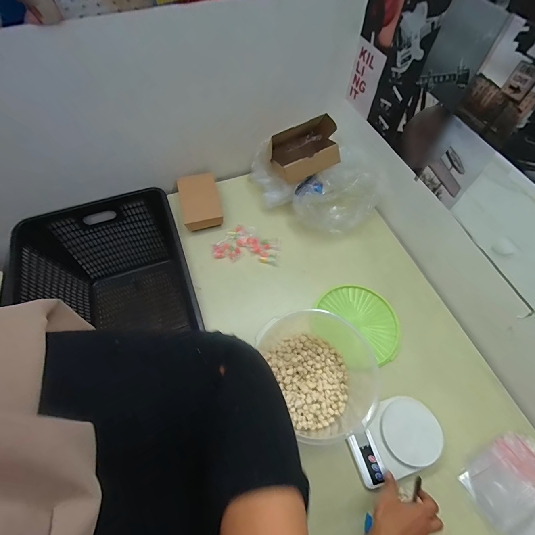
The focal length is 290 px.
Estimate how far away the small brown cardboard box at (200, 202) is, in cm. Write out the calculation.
Opposite edges: (194, 174), (205, 229)
Actual size ≈ 16.3 cm
Apparent size = √((205 − 194)² + (229 − 174)²) = 56 px
Depth = focal length × actual size / apparent size = 290 × 16.3 / 56 = 84.4 cm
